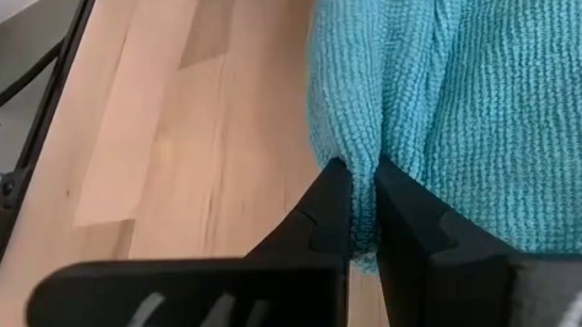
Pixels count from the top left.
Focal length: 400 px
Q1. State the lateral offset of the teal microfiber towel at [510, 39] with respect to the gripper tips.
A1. Right by 4.2cm.

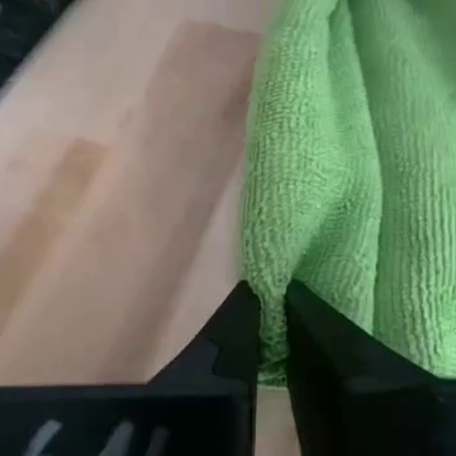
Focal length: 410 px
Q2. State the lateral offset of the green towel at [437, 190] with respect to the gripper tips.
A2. Right by 4.6cm.

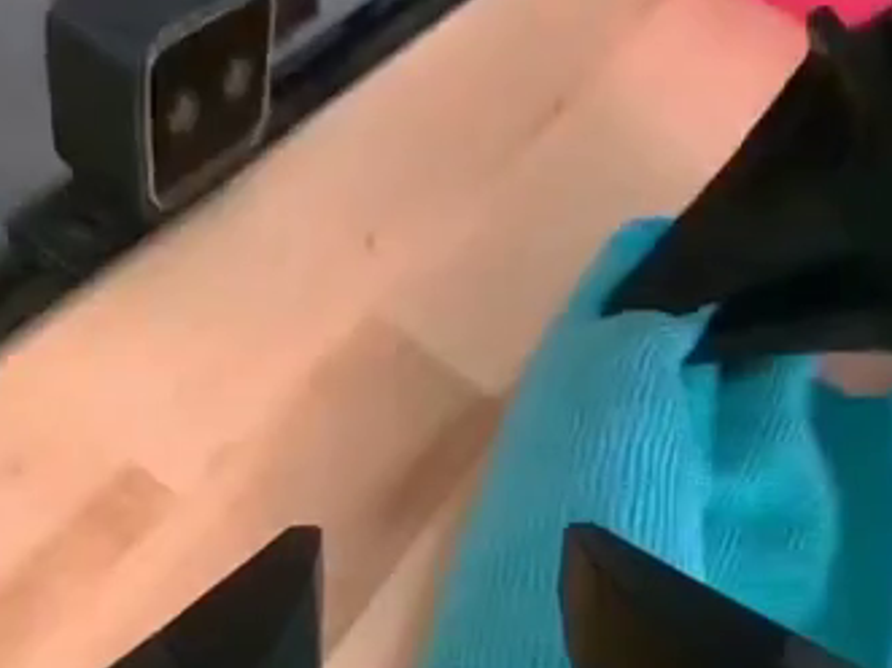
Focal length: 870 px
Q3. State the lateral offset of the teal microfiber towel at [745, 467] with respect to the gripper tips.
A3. Right by 7.5cm.

